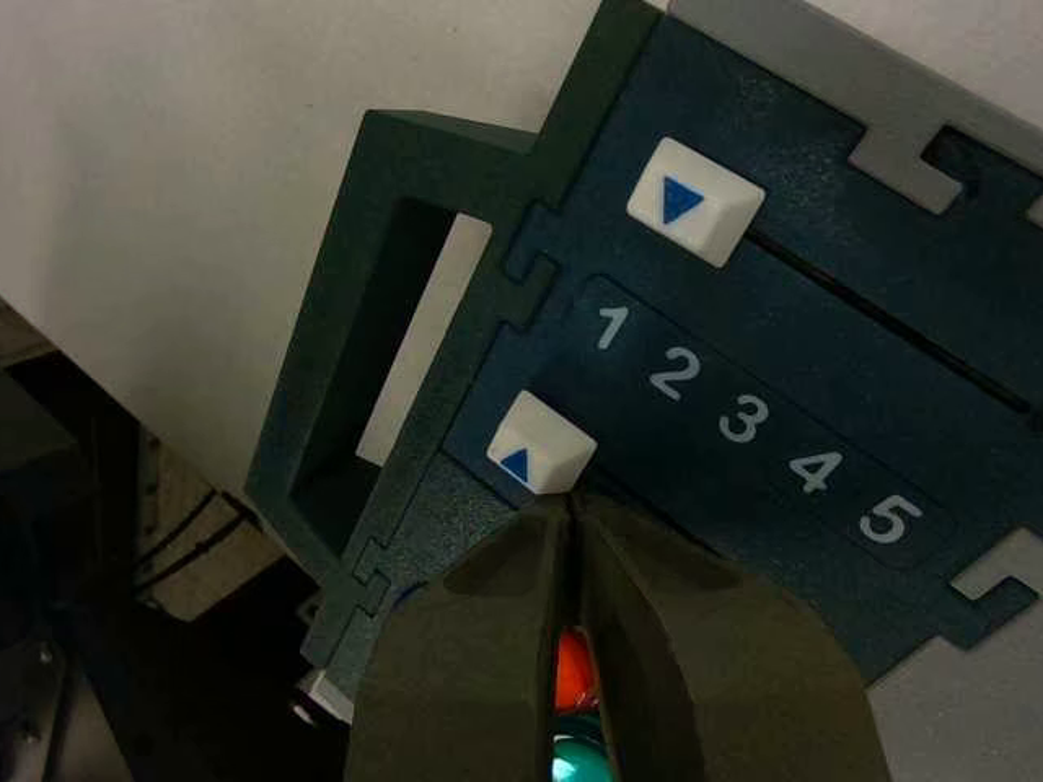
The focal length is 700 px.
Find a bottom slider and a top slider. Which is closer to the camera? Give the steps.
Bottom slider: at (541, 445), depth ≈ 13.9 cm
Top slider: at (696, 199), depth ≈ 10.4 cm
Comparison: 10.4 < 13.9
Closer: top slider
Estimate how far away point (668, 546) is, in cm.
10.4
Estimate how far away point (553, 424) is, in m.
0.14
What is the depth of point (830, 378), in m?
0.12
